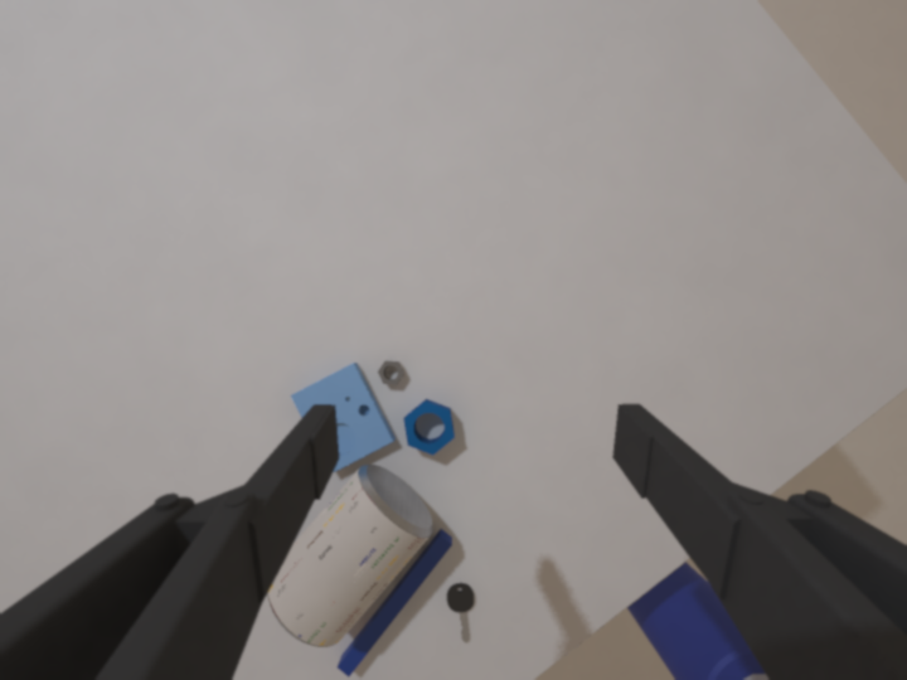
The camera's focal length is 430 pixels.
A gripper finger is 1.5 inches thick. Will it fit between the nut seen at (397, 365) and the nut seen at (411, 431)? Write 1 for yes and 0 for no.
0

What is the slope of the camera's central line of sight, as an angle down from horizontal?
approximately 88°

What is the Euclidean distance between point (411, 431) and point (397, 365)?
approximately 2.2 inches

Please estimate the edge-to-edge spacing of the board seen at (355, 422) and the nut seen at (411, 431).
approximately 0.5 inches

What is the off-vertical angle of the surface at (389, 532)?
approximately 79°

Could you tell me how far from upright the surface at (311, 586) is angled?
approximately 76°

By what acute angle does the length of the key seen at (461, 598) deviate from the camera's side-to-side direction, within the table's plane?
approximately 74°

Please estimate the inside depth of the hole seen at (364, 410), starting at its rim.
approximately 0.3 inches

